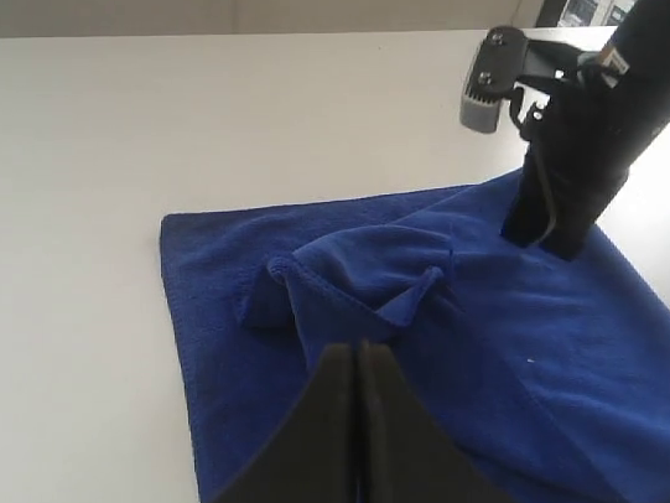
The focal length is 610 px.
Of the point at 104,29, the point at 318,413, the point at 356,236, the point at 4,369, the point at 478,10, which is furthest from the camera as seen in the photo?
the point at 478,10

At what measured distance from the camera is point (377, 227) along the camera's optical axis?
0.45m

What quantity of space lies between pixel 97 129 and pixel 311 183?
193 mm

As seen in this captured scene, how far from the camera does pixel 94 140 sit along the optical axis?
51.7 centimetres

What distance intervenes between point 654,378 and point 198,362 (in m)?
0.28

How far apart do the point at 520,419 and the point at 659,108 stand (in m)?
0.19

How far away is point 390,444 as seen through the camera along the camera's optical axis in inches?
3.22

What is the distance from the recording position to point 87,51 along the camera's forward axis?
63.2 cm

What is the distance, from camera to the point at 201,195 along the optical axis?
1.575 ft

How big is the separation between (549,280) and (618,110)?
15.1 centimetres

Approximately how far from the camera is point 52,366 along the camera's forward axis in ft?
1.16

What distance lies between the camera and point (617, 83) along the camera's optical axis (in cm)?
32.4

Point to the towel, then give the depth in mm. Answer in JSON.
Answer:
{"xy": [548, 353], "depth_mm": 394}

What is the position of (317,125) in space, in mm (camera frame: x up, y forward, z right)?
(120, 575, -16)

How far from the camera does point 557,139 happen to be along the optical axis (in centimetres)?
35.7

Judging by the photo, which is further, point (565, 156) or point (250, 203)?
point (250, 203)

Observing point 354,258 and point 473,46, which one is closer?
point 354,258

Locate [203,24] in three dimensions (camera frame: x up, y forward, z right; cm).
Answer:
(27.3, 72.9, -15.8)
